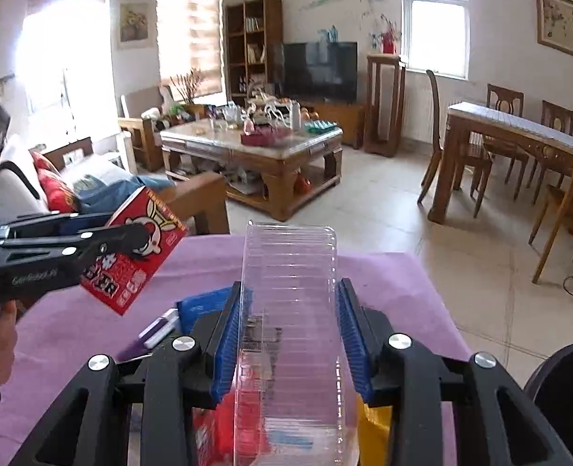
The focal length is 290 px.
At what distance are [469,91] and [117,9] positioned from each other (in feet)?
13.37

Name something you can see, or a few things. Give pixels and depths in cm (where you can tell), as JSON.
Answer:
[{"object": "purple packet", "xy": [158, 332], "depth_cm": 25.7}, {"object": "clear plastic container", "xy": [292, 341]}, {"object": "coffee table", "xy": [252, 143], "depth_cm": 176.3}, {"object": "dining table", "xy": [520, 134], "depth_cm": 114.2}]

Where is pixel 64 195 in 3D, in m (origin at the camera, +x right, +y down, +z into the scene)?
(-0.819, -0.127, 0.833)

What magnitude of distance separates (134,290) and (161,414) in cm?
16.5

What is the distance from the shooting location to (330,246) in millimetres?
126

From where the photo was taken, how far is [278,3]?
3.06 m

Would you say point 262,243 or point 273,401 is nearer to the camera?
point 273,401

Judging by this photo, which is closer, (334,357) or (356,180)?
(334,357)

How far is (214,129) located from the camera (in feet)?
7.09

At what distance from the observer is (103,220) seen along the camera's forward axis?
20.1 cm

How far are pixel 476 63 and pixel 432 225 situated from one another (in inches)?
79.03

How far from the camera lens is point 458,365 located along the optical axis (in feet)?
0.22

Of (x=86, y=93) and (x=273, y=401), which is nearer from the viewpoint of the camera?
(x=273, y=401)

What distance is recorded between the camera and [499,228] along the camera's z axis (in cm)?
163.1

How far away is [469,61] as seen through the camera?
217.2 cm

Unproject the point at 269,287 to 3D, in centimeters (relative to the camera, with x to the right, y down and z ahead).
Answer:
(-0.7, 2.2, 11.7)

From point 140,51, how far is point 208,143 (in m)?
2.14

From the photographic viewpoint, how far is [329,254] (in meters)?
0.12
